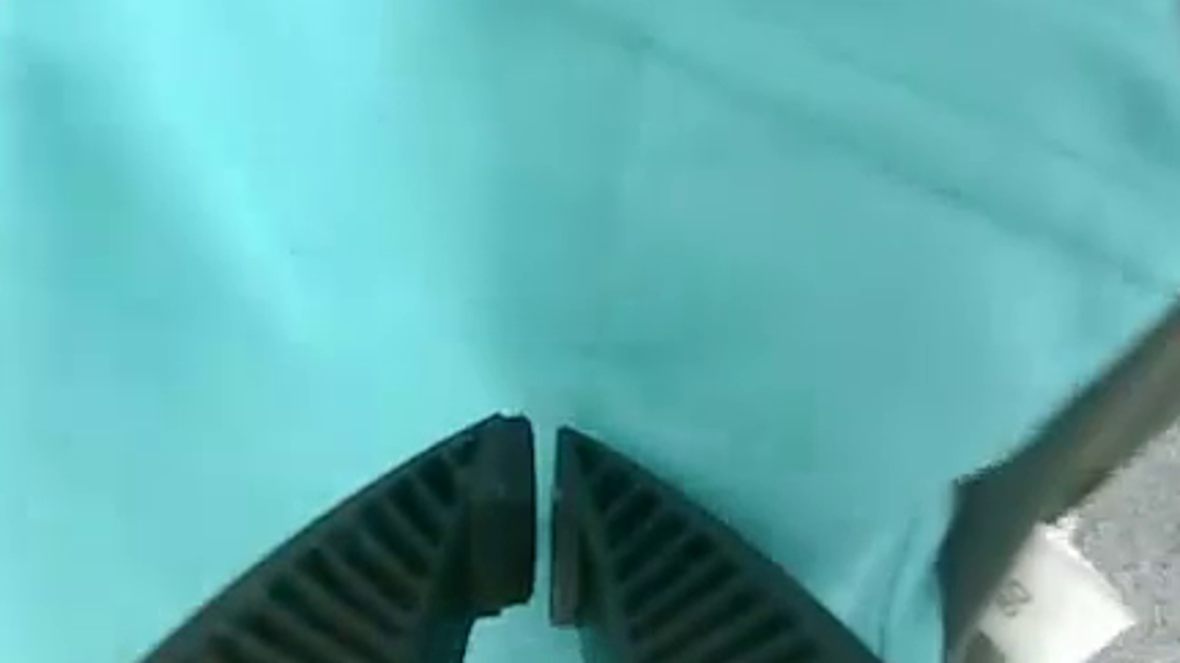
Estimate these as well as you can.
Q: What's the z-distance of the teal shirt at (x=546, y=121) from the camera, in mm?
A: Close to 140 mm.
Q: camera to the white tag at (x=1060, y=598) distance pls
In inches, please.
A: That's 5.5 in.
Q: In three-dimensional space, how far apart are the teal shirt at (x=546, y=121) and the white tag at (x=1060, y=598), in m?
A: Somewhere around 0.079 m.
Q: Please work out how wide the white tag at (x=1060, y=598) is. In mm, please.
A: It's about 14 mm across.
